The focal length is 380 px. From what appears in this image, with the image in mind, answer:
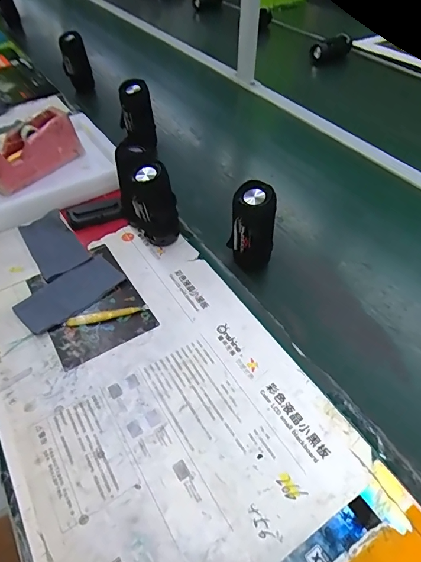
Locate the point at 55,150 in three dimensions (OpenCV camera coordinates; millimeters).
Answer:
(-326, -274, 804)

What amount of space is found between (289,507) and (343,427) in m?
0.116

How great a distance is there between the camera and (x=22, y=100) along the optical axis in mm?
1184

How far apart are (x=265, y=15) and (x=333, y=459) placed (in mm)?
1848

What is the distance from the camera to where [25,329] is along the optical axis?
575 millimetres

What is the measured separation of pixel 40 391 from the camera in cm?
50.2

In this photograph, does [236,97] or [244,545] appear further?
[236,97]

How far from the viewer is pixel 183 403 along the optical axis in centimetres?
49.5

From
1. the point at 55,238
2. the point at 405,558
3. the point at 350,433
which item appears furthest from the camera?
the point at 55,238

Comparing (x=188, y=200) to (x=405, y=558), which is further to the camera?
(x=188, y=200)

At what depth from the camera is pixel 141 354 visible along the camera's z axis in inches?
21.31

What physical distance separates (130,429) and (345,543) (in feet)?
0.868

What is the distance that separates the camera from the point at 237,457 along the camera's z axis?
451 millimetres

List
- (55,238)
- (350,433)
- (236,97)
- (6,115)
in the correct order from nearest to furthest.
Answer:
(350,433) < (55,238) < (6,115) < (236,97)

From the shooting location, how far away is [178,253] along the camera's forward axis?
0.674 m

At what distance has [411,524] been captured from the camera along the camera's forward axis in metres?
0.403

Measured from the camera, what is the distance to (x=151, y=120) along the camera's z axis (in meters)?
0.900

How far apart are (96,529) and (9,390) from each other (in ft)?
0.715

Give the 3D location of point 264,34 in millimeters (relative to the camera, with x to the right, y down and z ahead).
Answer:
(237, -1092, 1692)

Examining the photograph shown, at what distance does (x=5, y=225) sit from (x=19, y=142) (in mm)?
201

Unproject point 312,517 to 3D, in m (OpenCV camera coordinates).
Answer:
(0.109, 0.253, 0.408)

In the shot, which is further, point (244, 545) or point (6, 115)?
point (6, 115)

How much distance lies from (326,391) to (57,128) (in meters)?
0.715
